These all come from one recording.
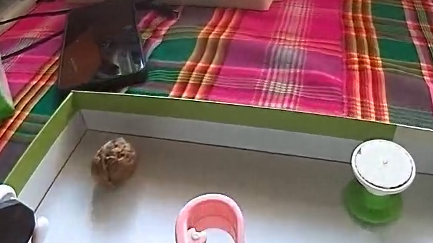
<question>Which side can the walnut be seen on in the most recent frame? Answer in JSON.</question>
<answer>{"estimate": "left"}</answer>
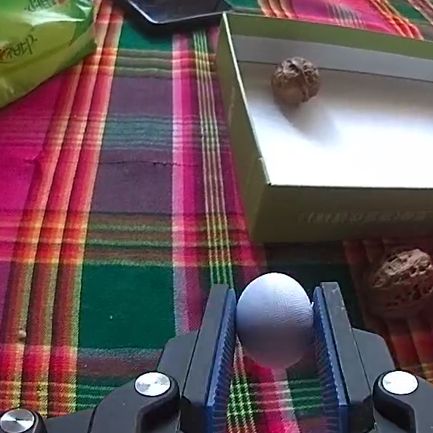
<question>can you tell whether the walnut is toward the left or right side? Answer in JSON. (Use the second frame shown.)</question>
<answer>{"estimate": "right"}</answer>
